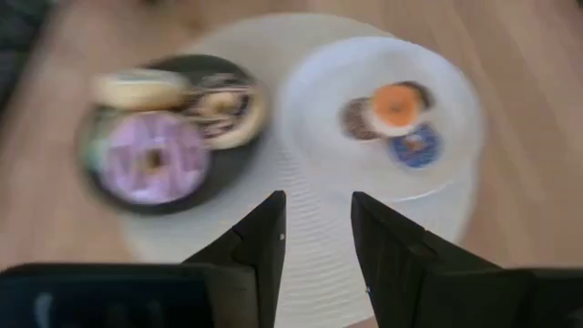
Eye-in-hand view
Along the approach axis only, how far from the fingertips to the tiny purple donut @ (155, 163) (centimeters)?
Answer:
13.7 centimeters
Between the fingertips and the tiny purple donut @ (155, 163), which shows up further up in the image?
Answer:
the tiny purple donut @ (155, 163)
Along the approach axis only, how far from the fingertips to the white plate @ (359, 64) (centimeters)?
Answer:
25.1 centimeters
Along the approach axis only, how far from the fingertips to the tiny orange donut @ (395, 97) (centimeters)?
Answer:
16.5 centimeters
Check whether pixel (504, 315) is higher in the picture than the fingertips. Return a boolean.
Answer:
false
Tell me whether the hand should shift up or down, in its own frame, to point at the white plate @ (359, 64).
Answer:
up
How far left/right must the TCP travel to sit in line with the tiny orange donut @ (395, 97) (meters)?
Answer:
right 0.080 meters
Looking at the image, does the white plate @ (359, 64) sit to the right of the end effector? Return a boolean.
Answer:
true
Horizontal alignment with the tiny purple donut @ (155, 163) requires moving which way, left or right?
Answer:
left
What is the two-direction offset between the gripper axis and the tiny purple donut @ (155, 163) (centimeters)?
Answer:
left 12.6 centimeters, down 3.3 centimeters
